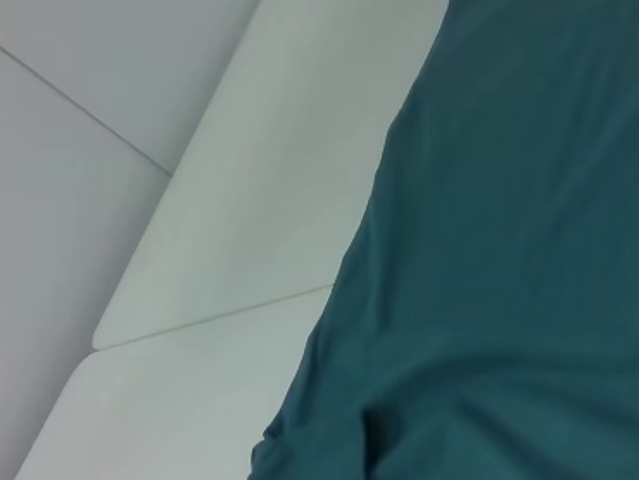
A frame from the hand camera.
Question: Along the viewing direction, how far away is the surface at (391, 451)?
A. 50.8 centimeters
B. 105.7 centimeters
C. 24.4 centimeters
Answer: A

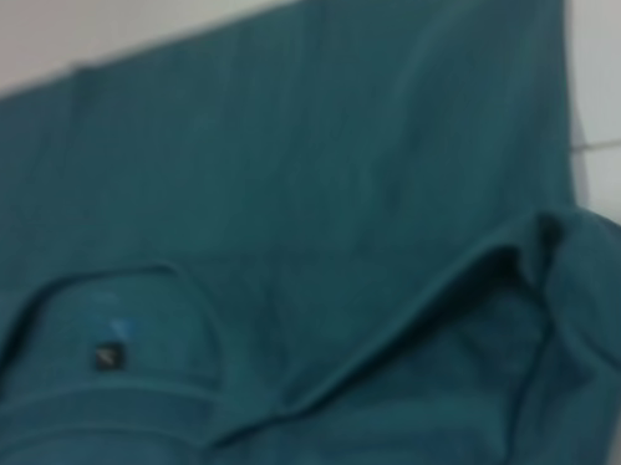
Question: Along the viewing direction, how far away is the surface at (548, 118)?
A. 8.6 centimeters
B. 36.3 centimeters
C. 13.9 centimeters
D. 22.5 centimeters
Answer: B

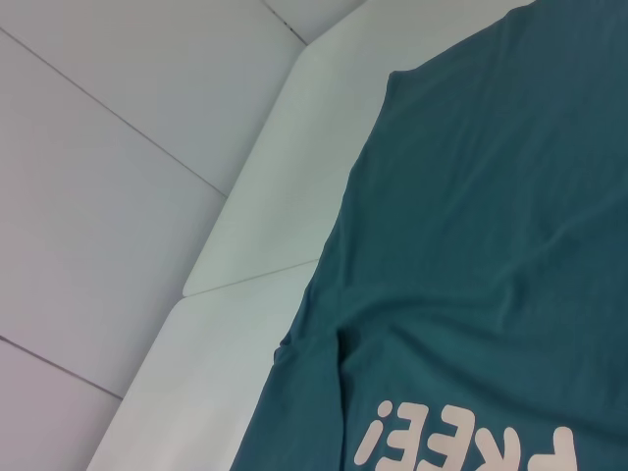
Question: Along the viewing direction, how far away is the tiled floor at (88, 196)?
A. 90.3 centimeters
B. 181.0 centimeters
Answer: A

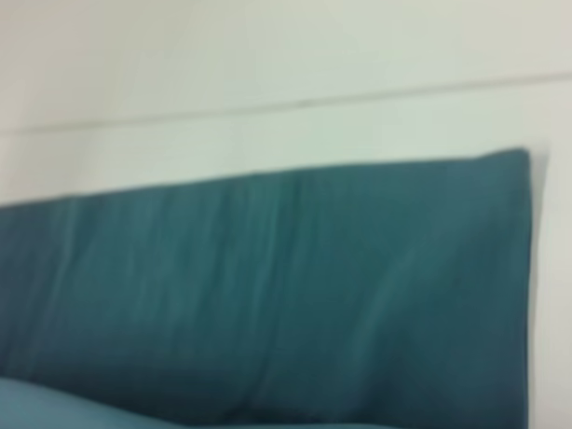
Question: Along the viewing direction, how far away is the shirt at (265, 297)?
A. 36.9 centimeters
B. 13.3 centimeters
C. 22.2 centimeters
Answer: A

